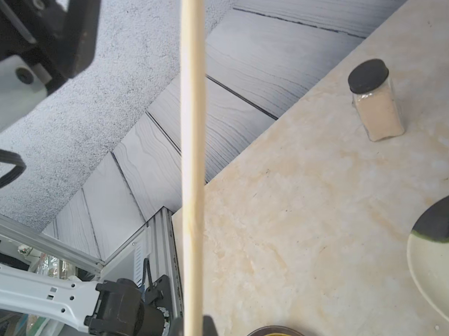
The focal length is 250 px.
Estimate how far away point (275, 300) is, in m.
0.354
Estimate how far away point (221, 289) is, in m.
0.428
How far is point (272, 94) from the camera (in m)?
0.569
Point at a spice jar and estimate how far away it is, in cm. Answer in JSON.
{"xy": [369, 78], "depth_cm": 31.2}
